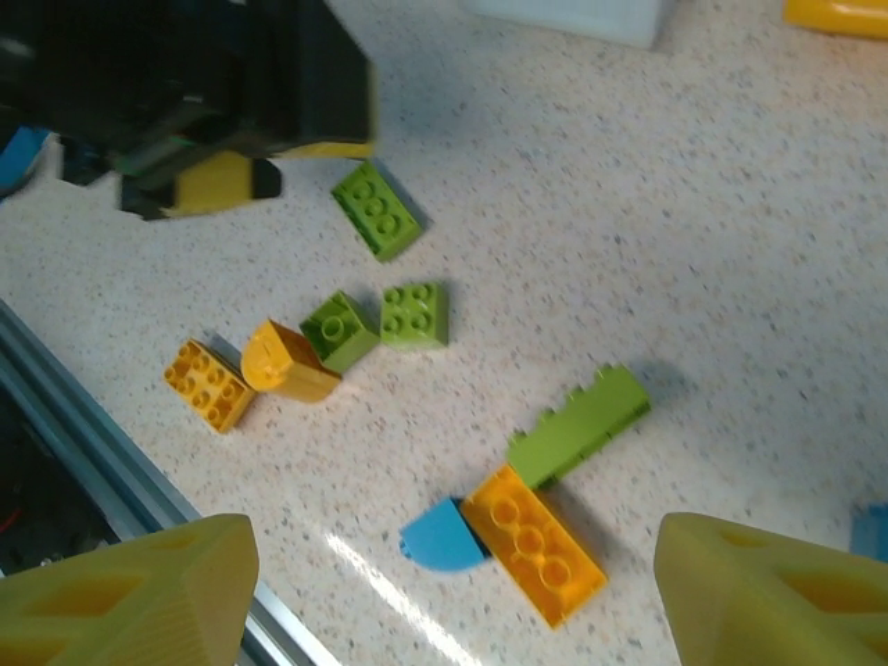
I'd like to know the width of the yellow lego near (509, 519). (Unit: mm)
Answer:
roughly 30 mm
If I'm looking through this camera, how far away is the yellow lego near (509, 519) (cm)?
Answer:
I'd say 23.9 cm.
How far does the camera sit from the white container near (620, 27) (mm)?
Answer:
273 mm or so.
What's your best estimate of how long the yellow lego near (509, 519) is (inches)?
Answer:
Around 2.5 in, longest side.
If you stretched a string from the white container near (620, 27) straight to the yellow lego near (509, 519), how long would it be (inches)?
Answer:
About 9.7 in apart.
